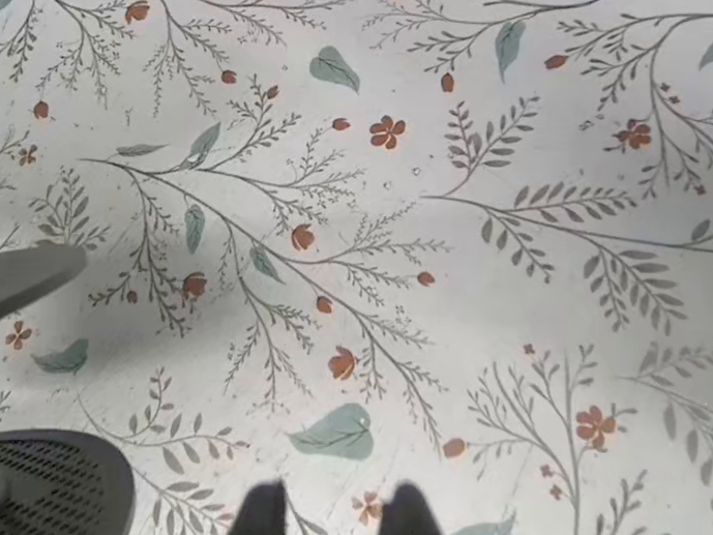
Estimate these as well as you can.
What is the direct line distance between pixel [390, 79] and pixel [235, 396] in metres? My estimate is 0.152 meters.
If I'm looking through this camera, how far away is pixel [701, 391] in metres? Its depth is about 0.264 meters.
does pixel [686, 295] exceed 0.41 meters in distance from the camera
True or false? False
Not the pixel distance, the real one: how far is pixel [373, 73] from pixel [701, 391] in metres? Somewhere around 0.186 meters.
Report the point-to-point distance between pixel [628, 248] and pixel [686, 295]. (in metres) Approximately 0.025 meters.
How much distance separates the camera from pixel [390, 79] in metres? It's 0.330 meters away.
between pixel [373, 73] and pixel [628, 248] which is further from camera Pixel [373, 73] is the farther one.
